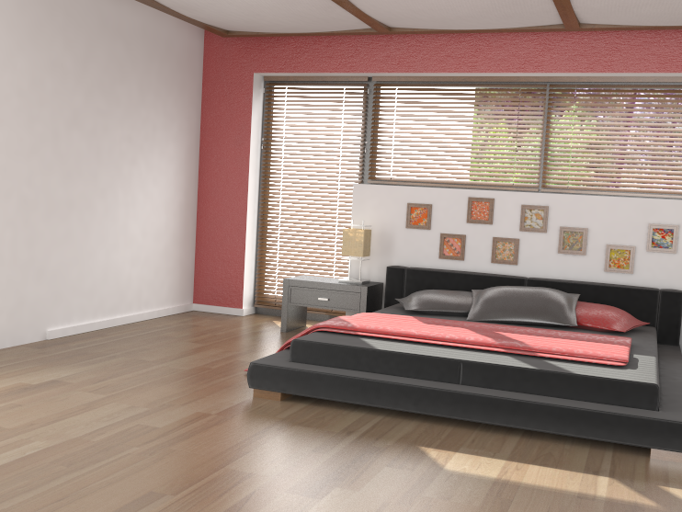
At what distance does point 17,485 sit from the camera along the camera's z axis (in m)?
2.85

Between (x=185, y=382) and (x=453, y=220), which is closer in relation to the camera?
(x=185, y=382)

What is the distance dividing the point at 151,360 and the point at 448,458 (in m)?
2.31

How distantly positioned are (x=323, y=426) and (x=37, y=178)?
2780mm

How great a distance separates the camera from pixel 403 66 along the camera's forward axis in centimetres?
653

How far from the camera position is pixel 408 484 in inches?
122

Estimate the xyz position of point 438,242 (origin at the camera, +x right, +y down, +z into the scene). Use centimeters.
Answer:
(77, -11, 639)

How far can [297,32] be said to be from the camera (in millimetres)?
6504

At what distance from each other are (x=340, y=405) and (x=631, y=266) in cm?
278

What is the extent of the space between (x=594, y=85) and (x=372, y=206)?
1924 millimetres

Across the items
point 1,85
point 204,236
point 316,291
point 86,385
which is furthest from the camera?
point 204,236

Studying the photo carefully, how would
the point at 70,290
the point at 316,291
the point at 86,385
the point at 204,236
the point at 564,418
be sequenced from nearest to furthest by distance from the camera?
the point at 564,418
the point at 86,385
the point at 70,290
the point at 316,291
the point at 204,236

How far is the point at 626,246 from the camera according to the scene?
5.89 metres

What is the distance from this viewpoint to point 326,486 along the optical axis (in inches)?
119

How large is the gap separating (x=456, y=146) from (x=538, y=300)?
5.64 ft

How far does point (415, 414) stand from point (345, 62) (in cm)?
353

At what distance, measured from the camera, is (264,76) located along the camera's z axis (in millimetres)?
7144

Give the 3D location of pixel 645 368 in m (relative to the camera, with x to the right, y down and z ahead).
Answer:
(1.53, 0.56, 4.09)

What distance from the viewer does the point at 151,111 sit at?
650 centimetres

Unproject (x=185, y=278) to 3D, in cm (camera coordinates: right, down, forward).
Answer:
(-137, 20, 716)

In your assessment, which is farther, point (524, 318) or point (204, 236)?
point (204, 236)

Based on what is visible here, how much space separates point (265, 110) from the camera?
7.21 m

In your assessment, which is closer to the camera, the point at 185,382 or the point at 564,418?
the point at 564,418
